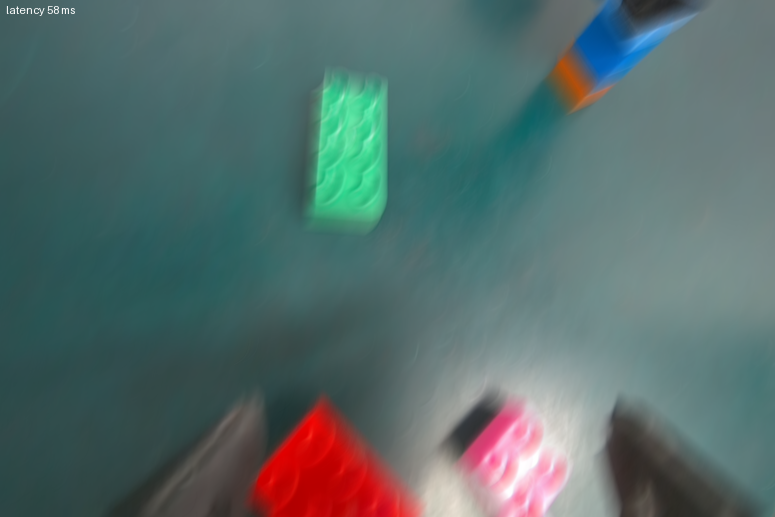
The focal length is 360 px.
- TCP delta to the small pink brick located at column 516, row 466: right by 3.2 cm / down by 5.6 cm / forward by 2.5 cm
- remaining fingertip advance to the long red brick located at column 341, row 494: 1.1 cm
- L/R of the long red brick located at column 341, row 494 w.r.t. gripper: left
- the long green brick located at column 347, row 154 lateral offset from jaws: left by 4.0 cm
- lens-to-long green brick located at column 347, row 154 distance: 16.9 cm
